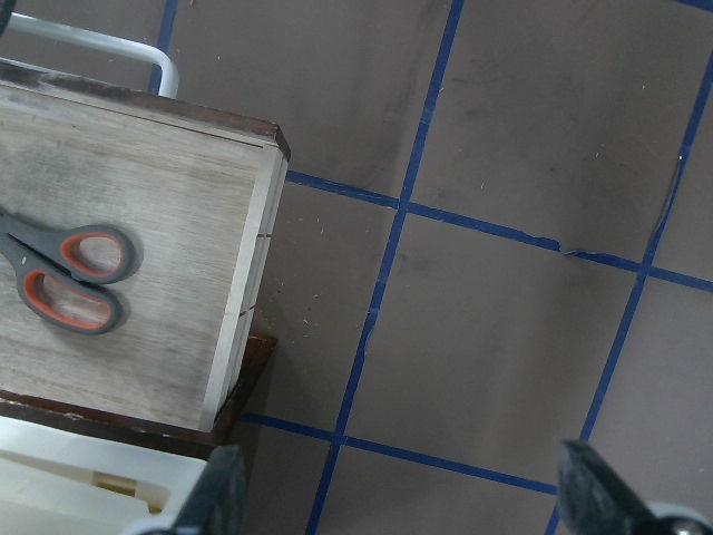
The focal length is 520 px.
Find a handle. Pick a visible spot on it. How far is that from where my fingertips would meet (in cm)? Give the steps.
Where the fingertips would meet: pixel (397, 455), depth ≈ 16.0 cm
Handle: pixel (72, 305), depth ≈ 36.5 cm
Forward = object depth - fingertip depth = 36.5 - 16.0 = 20.5 cm
Right of the fingertips ≈ -21.3 cm
Down from the fingertips ≈ -3.2 cm
Straight-line distance = sqrt(forward^2 + right^2 + down^2) = sqrt(20.5^2 + (-21.3)^2 + (-3.2)^2) = 29.7 cm
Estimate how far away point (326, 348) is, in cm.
50.0
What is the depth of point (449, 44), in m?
0.458
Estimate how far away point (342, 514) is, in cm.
52.7
